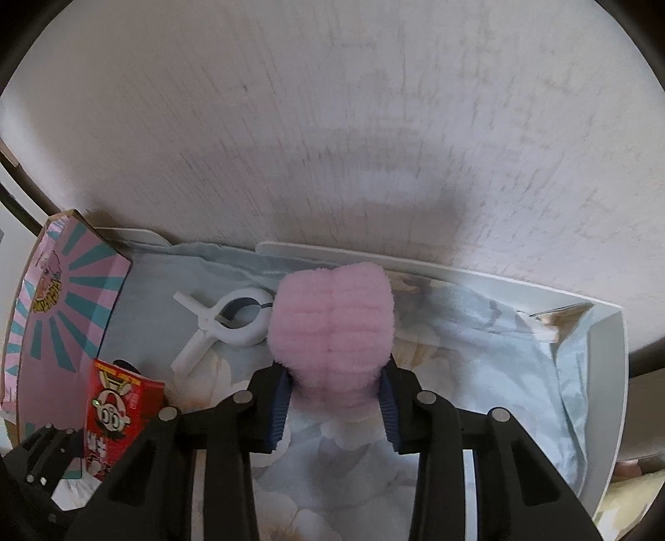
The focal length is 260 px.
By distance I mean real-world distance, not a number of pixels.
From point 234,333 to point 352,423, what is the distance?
102 mm

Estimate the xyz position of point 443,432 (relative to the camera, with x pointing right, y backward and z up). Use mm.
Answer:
(32, -57, -42)

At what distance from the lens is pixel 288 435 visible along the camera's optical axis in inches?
5.72

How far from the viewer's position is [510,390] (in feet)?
0.43

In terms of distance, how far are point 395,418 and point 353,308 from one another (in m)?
0.05

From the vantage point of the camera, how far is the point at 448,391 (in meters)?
0.14

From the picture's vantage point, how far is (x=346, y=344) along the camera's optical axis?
0.316ft

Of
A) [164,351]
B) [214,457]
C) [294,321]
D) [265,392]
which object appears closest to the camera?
[214,457]

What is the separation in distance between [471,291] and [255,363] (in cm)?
16.1

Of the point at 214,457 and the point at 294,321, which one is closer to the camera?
the point at 214,457

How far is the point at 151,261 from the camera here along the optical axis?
0.24 meters

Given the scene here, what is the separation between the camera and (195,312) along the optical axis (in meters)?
0.19

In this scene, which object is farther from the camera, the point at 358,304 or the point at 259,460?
the point at 259,460

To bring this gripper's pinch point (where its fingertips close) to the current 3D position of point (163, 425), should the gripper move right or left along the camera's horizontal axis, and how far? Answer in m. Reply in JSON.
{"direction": "left", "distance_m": 0.052}

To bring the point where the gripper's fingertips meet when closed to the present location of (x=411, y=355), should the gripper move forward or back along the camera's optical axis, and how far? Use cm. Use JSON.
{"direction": "forward", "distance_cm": 2.7}

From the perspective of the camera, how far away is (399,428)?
0.07 meters

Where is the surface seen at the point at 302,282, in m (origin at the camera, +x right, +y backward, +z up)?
(-0.012, -0.113, 0.000)

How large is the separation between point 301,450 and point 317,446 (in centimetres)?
1.1

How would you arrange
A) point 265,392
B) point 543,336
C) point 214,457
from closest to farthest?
point 214,457, point 265,392, point 543,336

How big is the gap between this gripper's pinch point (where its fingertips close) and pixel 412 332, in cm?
6.3

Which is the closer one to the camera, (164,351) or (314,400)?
(314,400)

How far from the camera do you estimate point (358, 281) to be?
0.355 ft

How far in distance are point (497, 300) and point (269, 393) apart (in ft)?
0.54

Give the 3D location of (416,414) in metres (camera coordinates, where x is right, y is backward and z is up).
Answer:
(0.027, -0.070, -0.042)

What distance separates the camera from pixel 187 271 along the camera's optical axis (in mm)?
216

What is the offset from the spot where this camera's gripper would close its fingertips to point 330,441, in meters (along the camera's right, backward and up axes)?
(-0.001, -0.011, -0.066)

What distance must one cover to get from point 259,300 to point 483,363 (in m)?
0.17
